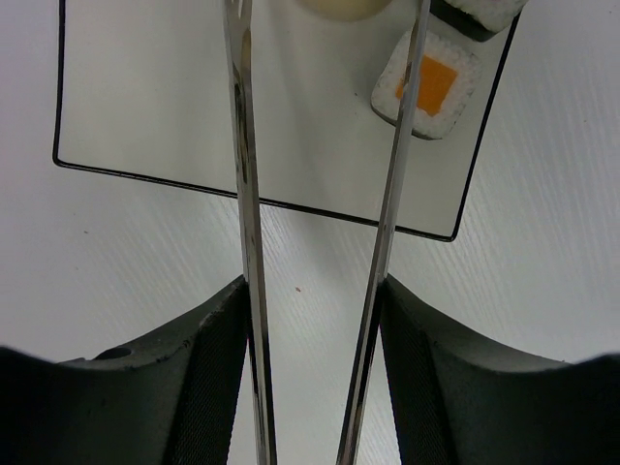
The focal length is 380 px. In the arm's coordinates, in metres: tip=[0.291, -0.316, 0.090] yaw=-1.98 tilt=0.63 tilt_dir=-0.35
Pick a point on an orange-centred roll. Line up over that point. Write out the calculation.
Orange-centred roll: pixel (426, 85)
Where the gripper would land: (318, 232)
Offset right in the image ≈ 0.050 m
Offset up in the image ≈ 0.077 m
Image right, in the arm's axes = (cos(yaw), sin(yaw)) = (cos(-1.98), sin(-1.98)) = (-0.398, -0.917)
Image up, in the arm's axes = (-sin(yaw), cos(yaw)) = (0.917, -0.398)
Move = offset right * image right + offset up * image up = 0.050 * (-0.398, -0.917) + 0.077 * (0.917, -0.398) = (0.051, -0.076) m
Goal = tip + move = (0.291, -0.316) + (0.051, -0.076) = (0.342, -0.392) m
Length of the move = sqrt(0.051^2 + (-0.076)^2) = 0.092 m
Lined up to begin with (within 0.02 m)? 0.092 >= 0.02, so no
